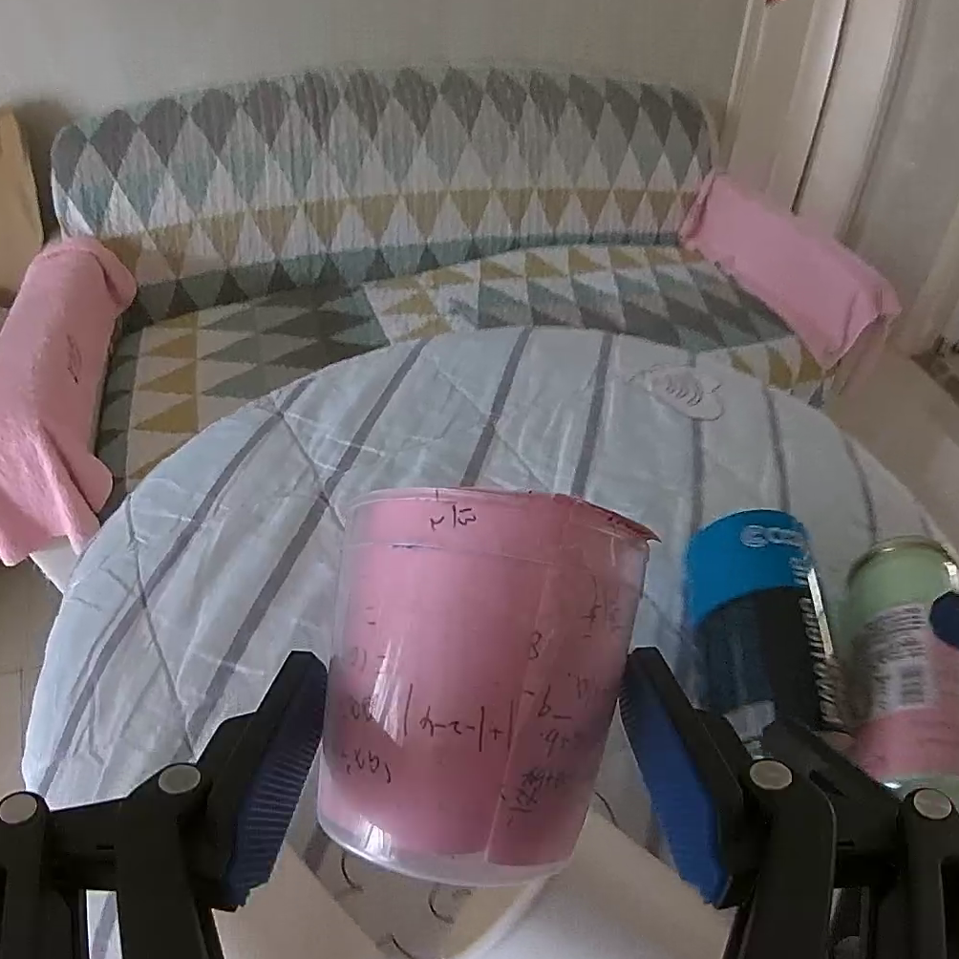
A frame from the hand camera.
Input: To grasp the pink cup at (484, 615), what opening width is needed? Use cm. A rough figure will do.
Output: 5 centimeters.
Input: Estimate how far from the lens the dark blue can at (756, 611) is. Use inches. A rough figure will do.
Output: 8 inches.
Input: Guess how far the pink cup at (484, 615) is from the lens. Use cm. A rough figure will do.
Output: 9 centimeters.
